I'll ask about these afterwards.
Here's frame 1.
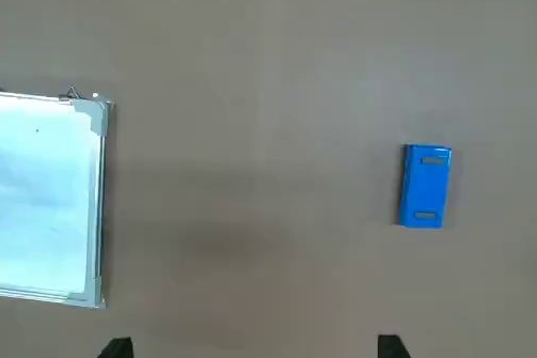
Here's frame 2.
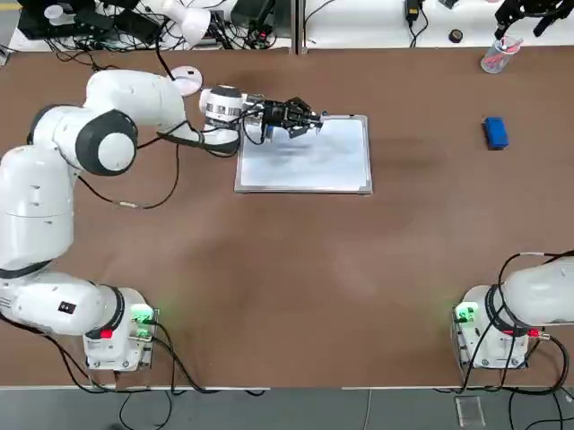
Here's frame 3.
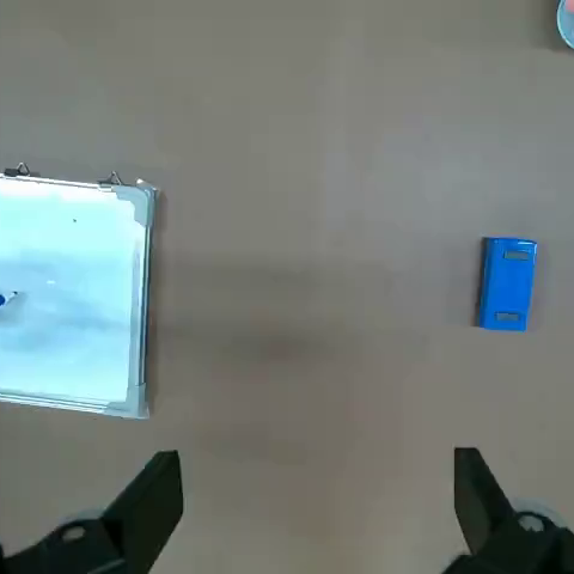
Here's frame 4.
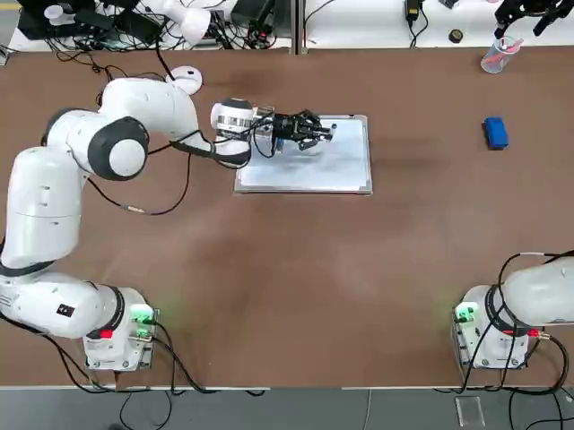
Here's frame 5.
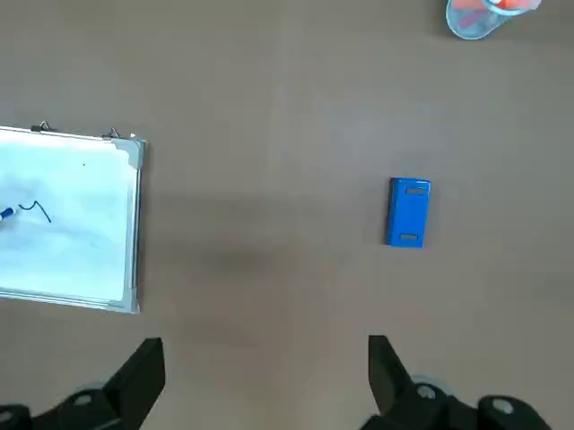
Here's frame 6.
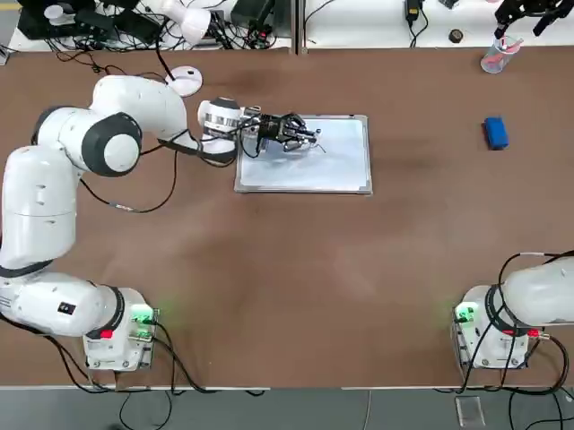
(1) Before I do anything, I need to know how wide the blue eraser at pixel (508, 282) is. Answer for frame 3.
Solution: 6.1cm
